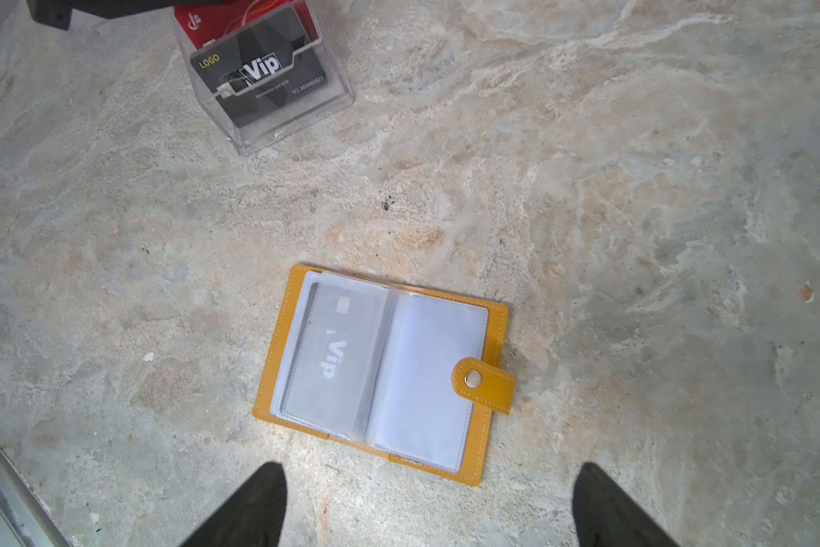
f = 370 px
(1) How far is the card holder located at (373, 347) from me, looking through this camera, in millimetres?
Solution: 244
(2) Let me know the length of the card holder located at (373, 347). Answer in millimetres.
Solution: 167
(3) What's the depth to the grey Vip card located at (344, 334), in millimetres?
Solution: 251
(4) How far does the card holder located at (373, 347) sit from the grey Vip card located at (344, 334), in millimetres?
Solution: 23
